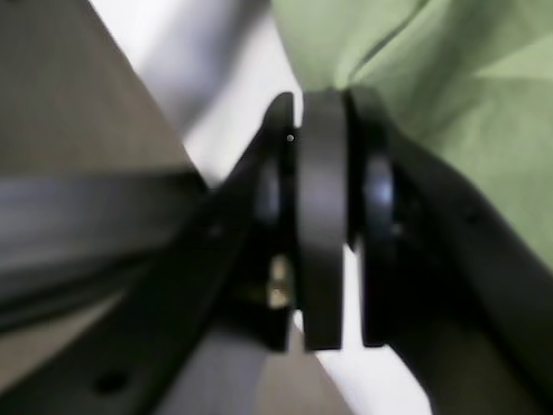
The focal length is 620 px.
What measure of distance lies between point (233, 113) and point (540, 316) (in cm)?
27.9

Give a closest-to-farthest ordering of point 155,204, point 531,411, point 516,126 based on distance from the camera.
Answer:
point 531,411 < point 516,126 < point 155,204

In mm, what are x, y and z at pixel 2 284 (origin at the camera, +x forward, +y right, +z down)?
(335, -139, 38)

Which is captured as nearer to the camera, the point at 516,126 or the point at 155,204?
the point at 516,126

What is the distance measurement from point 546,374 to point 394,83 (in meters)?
0.207

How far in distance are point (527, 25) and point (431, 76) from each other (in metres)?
0.043

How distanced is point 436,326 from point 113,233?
1.075ft

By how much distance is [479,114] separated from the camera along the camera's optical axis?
246 millimetres

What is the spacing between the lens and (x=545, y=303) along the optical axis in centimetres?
6.6

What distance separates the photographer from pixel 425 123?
259 mm

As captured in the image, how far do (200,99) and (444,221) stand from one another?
0.912ft

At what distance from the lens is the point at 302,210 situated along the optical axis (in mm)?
95

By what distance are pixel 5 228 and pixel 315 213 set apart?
29.7 centimetres

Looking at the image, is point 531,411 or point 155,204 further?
point 155,204

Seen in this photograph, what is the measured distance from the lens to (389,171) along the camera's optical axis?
93 mm

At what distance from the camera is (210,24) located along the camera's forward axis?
33.2 cm

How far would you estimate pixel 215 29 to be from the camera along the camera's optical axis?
0.331 m

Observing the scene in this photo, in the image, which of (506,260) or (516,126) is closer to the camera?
(506,260)

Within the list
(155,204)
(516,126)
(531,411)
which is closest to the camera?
(531,411)

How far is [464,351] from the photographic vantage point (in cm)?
7.3

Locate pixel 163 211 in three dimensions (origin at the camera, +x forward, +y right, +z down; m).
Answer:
(0.414, -0.073, 0.002)

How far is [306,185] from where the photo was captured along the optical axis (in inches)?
3.74

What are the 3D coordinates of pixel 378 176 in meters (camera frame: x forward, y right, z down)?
(0.092, 0.016, -0.005)
